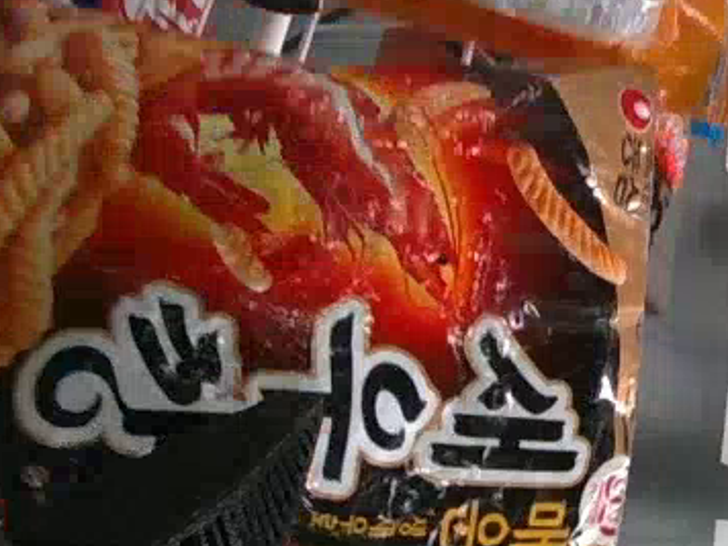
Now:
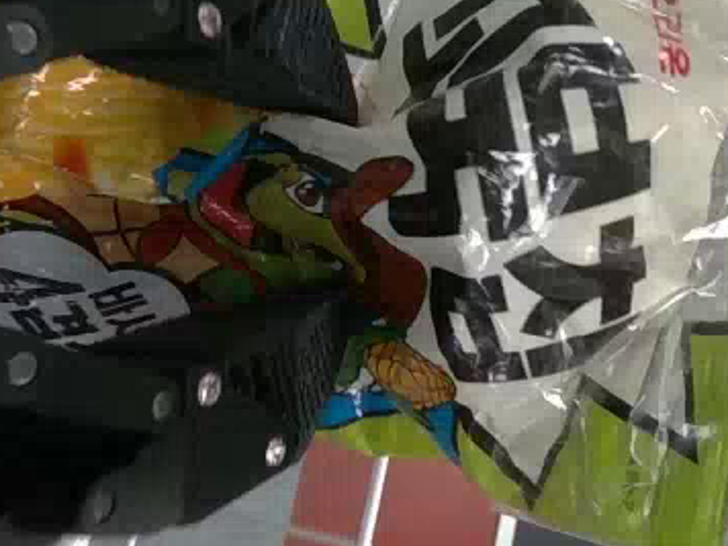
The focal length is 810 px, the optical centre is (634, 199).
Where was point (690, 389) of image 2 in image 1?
out of view
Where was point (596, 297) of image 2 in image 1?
out of view
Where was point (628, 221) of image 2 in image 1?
out of view
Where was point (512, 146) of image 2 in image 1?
out of view
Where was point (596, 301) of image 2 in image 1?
out of view
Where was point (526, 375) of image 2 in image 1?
out of view
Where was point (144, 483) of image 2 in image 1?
on the gripper
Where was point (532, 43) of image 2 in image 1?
out of view
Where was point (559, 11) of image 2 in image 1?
out of view
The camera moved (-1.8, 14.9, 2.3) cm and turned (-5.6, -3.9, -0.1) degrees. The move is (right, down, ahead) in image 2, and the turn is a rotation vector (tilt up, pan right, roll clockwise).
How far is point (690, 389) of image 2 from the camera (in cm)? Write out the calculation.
In image 1: out of view, so can't triangulate
Depth ≈ 17.3 cm
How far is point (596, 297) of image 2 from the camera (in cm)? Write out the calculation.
In image 1: out of view, so can't triangulate
Depth ≈ 16.7 cm
